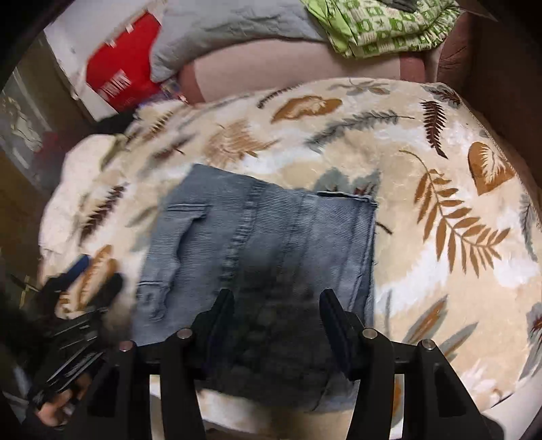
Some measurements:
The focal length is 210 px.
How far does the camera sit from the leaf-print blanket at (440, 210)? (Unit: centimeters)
18.0 centimeters.

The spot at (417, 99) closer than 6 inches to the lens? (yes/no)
No.

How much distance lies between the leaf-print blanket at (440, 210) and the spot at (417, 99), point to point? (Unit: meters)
0.338 meters.

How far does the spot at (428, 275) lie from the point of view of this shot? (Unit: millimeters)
155 millimeters.

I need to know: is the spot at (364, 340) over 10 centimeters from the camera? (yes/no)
No.

